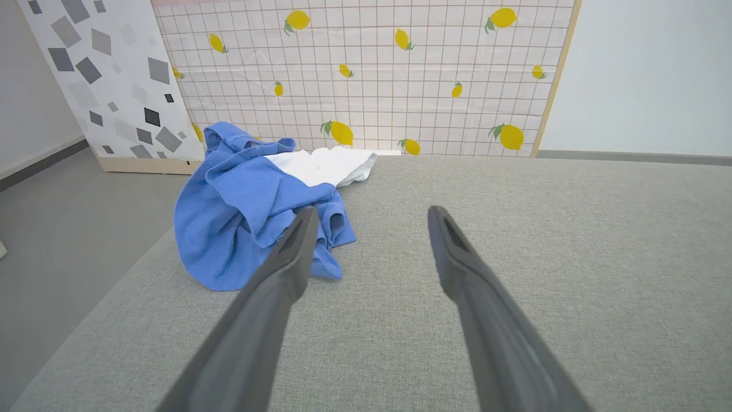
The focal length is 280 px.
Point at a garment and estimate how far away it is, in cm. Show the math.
Location: (251, 201)
Endpoints: (178, 197), (354, 234)
Span in pixels = sqrt((354 - 178)^2 + (234 - 197)^2) = 180 px
Actual span ≈ 18.2 cm
Distance = focal length * actual span / span in pixels = 280 * 18.2 / 180 = 28.3 cm
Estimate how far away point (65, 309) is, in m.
0.666
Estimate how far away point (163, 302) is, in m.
0.263
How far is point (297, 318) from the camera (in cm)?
23.8
